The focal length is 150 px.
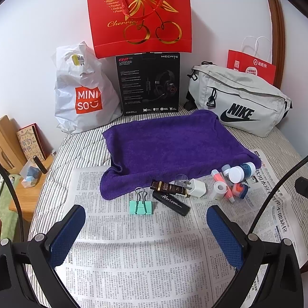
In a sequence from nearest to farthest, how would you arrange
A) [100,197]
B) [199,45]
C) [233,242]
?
[233,242] → [100,197] → [199,45]

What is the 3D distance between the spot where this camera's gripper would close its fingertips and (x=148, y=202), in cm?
13.6

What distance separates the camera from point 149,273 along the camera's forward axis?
0.170 metres

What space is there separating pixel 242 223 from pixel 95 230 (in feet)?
0.919

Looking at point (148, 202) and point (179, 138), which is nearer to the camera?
point (148, 202)

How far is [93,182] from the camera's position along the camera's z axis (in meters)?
0.314

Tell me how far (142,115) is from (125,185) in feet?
1.077

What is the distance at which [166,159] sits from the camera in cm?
35.4

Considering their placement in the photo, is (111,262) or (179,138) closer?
(111,262)

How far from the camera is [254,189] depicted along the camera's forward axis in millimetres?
279

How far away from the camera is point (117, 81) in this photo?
1.548 feet

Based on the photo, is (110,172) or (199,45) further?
(199,45)

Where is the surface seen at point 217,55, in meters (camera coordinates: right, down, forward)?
(0.275, -0.422, 0.474)

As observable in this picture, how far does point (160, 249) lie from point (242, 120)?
45.7 cm

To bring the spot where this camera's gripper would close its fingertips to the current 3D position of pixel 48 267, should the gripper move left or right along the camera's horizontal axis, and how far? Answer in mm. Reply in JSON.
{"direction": "left", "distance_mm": 39}

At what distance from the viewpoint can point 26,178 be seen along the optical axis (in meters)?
0.484

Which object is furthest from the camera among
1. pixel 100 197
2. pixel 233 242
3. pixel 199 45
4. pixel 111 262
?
pixel 199 45

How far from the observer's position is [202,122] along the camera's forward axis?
0.452 metres

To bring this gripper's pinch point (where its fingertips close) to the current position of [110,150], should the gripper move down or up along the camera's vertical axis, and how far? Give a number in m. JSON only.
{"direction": "up", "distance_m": 0.052}

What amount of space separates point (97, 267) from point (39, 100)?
721 millimetres

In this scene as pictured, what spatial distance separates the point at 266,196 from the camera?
0.848ft

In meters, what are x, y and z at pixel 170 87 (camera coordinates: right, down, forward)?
(0.061, -0.237, 0.475)

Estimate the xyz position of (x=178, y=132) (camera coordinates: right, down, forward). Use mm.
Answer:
(74, -66, 437)

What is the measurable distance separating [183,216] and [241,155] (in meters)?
0.204

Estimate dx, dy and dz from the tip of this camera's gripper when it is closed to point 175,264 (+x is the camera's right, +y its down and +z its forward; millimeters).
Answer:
(44, 128, 52)

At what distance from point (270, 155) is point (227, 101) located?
0.742 ft

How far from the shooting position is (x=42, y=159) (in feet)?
2.075
